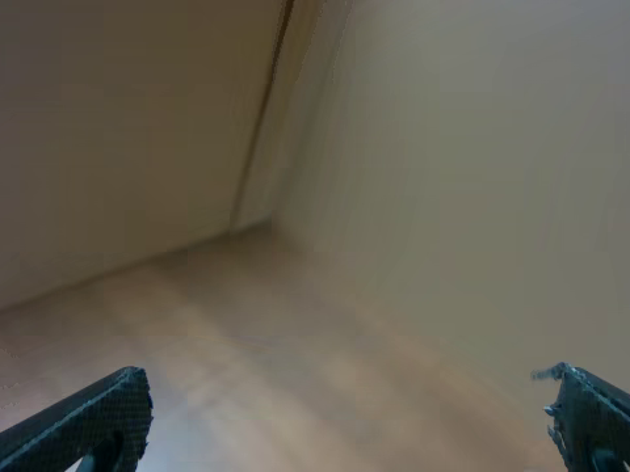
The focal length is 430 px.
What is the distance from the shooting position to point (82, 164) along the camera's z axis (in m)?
0.532

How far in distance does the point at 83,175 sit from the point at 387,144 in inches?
16.68

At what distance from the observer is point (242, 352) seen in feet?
2.077

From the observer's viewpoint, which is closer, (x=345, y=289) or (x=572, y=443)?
(x=572, y=443)

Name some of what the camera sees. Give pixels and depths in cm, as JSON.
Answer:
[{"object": "plain beige wall", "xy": [526, 156], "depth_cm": 53.8}]

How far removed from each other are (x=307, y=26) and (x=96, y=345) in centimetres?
53.6

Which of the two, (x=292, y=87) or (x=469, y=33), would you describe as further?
(x=292, y=87)

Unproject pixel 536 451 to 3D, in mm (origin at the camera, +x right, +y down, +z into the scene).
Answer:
(348, 341, 635)

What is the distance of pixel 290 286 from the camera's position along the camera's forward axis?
0.773m

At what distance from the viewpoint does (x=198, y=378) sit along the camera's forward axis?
581 millimetres

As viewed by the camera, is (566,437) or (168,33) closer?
(566,437)

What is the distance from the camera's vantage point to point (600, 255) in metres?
0.515

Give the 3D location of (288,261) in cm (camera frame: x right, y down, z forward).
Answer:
(-5.0, 4.9, 82.7)

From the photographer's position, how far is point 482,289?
641 millimetres

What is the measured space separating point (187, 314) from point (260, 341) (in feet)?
0.385

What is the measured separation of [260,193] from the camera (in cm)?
83.8

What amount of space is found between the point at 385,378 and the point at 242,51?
52.9 cm

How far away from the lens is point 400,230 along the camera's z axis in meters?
0.707
